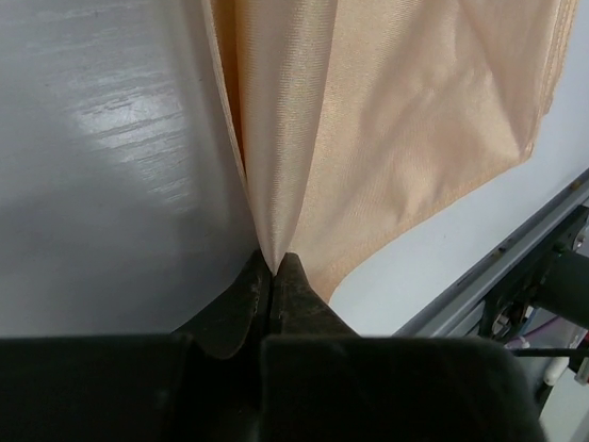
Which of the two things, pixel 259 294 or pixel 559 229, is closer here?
pixel 259 294

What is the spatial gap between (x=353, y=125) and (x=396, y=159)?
1.34 inches

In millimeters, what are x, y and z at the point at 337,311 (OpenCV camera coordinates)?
(20, 42, 196)

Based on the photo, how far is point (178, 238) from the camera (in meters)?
0.123

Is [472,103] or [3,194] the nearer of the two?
[3,194]

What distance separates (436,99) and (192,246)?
0.126m

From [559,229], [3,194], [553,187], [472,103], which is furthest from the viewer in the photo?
[559,229]

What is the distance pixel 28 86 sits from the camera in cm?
8.5

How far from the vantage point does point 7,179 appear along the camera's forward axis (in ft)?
0.290

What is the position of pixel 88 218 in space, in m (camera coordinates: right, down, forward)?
(-0.051, -0.001, 0.103)

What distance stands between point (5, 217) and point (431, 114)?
0.164 meters

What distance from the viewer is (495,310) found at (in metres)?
0.352

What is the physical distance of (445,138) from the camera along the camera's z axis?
0.200m

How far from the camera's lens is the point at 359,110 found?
154 mm

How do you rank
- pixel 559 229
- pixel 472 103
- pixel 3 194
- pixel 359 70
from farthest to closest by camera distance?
pixel 559 229
pixel 472 103
pixel 359 70
pixel 3 194

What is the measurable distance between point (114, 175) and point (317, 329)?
0.064 m

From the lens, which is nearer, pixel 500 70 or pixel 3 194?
pixel 3 194

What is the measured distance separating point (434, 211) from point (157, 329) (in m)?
0.150

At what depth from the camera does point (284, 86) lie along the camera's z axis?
4.71 inches

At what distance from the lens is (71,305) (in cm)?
10.9

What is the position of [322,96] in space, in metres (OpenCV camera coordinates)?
(0.009, -0.041, 0.136)

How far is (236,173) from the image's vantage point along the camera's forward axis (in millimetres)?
128

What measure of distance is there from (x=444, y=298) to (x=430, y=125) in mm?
149
